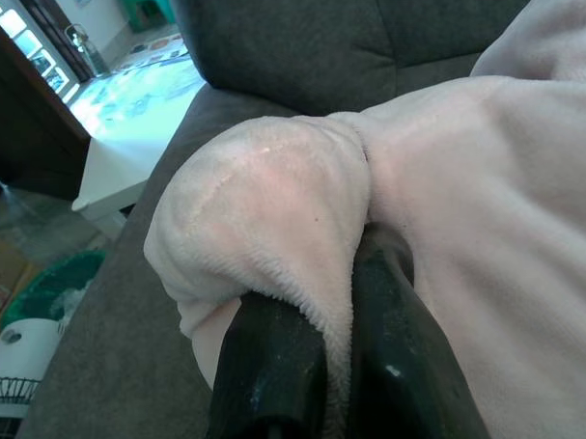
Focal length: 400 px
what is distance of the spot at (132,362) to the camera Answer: 0.326 metres
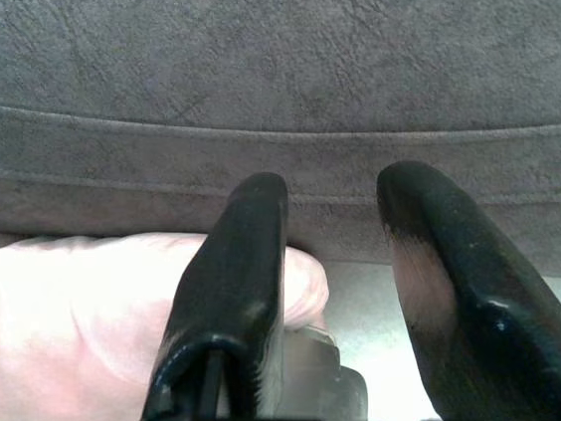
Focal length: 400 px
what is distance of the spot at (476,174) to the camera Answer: 0.172 metres
